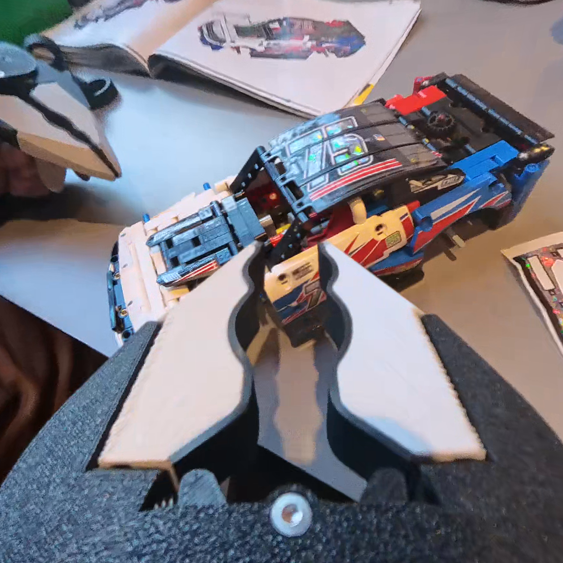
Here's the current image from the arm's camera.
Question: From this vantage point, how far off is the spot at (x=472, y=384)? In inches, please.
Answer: roughly 3.0 inches

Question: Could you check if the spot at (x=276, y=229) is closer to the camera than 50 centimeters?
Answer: yes

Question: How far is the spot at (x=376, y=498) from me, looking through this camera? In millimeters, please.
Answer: roughly 56 millimeters

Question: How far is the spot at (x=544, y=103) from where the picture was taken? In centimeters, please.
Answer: roughly 29.1 centimeters

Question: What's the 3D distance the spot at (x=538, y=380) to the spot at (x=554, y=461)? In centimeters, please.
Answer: roughly 16.3 centimeters

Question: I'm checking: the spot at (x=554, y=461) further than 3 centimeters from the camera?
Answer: yes

